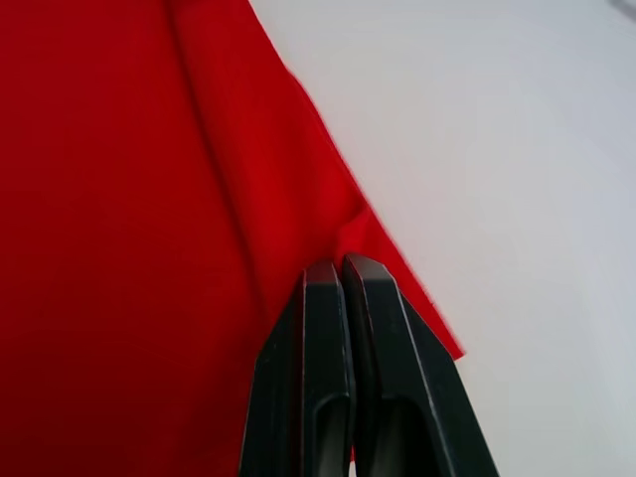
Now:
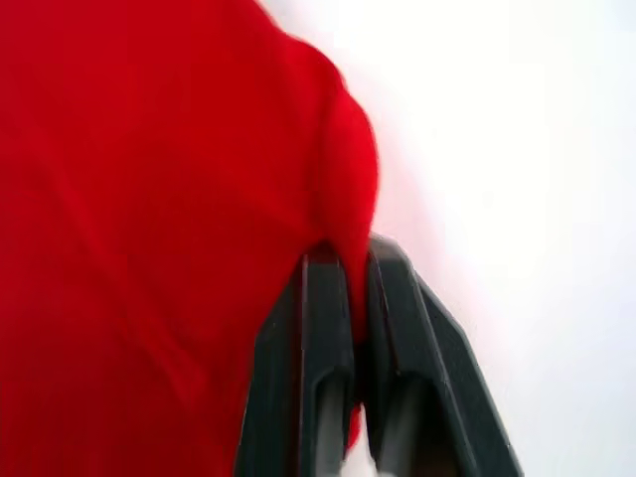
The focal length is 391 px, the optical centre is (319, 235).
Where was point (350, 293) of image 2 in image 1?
on the gripper
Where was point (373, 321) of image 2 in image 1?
on the gripper
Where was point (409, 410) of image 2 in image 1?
on the gripper
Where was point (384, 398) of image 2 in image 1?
on the gripper
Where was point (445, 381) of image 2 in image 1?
on the gripper
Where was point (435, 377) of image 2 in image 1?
on the gripper
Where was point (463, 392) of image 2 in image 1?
on the gripper
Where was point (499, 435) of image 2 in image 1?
on the gripper
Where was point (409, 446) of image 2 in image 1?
on the gripper
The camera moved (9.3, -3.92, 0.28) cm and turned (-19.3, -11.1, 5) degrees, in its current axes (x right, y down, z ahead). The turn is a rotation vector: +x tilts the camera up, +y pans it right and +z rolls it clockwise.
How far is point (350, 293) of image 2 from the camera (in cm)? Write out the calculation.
Match in image 1: it moves with the camera, so can't triangulate
Estimated depth: about 6.9 cm
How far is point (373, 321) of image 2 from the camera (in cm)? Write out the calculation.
Match in image 1: it moves with the camera, so can't triangulate
Estimated depth: about 6.2 cm
